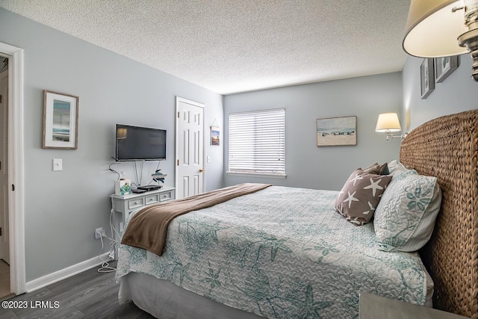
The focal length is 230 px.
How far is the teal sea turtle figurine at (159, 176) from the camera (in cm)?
334.1
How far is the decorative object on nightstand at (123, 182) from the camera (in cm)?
285.0
